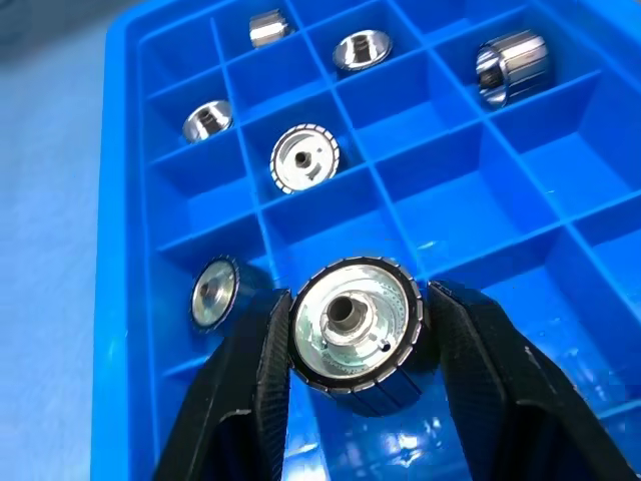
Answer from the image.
[request] Which lies at the greater depth: the spot at column 168, row 111 or the metal roller at pixel column 352, row 334?
a: the spot at column 168, row 111
b: the metal roller at pixel column 352, row 334
[reply] a
[request] Based on this photo, what's the distance between the metal roller at pixel column 352, row 334 and the spot at column 573, row 148?
a: 0.07 m
b: 0.14 m
c: 0.03 m
d: 0.30 m
[reply] b
[request] Can you tell me which is farther away, the spot at column 619, row 389 or the spot at column 573, row 148?
a: the spot at column 619, row 389
b: the spot at column 573, row 148
[reply] b
[request] Need the closer of the spot at column 503, row 188 and the spot at column 317, row 283 to the camera.
a: the spot at column 317, row 283
b: the spot at column 503, row 188
[reply] a
